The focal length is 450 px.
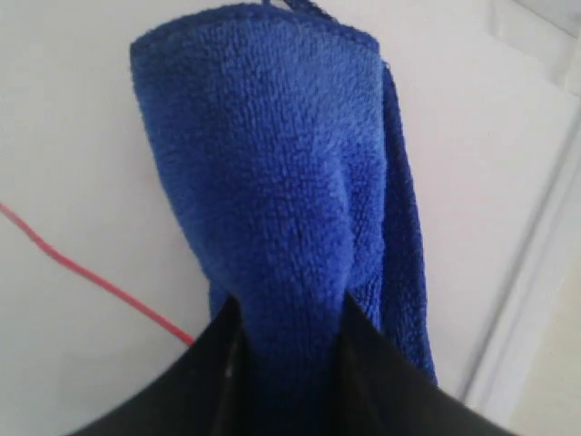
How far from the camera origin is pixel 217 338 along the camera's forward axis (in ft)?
0.277

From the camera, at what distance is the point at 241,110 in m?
0.092

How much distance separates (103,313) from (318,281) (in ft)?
0.267

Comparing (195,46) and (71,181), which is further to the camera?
(71,181)

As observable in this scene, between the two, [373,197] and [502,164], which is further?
[502,164]

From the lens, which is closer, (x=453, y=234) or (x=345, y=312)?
(x=345, y=312)

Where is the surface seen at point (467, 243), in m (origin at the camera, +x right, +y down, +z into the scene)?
(0.061, 0.015, 0.152)

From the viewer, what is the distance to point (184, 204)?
0.099 meters

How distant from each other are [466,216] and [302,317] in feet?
0.287

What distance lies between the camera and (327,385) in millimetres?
92

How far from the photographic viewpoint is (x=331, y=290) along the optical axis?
0.093 m

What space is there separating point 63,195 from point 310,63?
0.092m

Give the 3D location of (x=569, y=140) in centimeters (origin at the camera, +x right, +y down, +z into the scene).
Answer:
(9.9, -2.1, 15.9)

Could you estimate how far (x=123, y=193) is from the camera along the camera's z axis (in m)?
0.144

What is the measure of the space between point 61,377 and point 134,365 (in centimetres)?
2.2

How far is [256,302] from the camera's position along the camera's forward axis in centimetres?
9.2

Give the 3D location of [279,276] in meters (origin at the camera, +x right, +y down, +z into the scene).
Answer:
(-0.002, 0.016, 0.090)

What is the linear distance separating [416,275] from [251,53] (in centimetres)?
8.9

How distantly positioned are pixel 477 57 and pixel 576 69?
0.037 metres

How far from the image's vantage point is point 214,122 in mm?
93

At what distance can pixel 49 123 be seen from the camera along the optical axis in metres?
0.143
